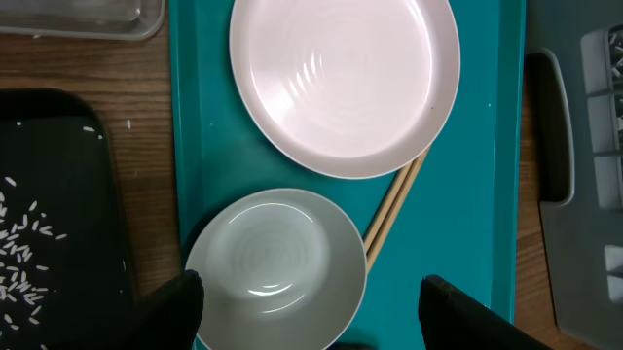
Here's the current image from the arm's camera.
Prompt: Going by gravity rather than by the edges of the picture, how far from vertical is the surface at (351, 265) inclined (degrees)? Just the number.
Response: 23

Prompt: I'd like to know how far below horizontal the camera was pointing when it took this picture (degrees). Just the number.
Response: 74

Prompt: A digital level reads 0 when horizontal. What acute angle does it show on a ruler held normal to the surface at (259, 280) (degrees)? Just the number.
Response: 88

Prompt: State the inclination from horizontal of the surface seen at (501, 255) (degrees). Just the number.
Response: 51

